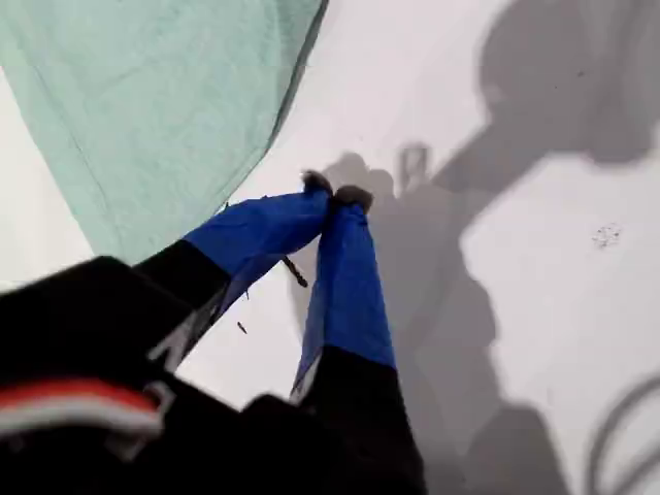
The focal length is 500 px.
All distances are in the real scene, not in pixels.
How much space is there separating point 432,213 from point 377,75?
57mm

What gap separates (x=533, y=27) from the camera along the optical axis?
165 mm

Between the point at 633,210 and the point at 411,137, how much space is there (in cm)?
7.8

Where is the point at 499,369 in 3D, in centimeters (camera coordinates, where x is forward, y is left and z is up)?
(19.3, -6.6, -4.6)

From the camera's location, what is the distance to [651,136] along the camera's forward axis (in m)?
0.15

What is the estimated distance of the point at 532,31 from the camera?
0.17 meters

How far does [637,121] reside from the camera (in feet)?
0.51

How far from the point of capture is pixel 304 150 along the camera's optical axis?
0.22m

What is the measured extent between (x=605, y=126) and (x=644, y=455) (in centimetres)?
11.2

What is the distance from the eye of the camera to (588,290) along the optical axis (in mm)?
172

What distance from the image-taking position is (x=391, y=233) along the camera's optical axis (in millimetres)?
206

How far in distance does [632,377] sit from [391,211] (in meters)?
0.10

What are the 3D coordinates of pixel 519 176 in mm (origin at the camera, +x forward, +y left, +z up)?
(176, -67, 25)

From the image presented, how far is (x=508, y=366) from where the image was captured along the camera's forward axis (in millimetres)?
191

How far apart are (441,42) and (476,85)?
0.065 feet

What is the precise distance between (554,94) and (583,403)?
0.11m

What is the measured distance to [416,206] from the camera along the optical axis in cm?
19.8

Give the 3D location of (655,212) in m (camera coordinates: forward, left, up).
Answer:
(0.158, -0.102, 0.011)
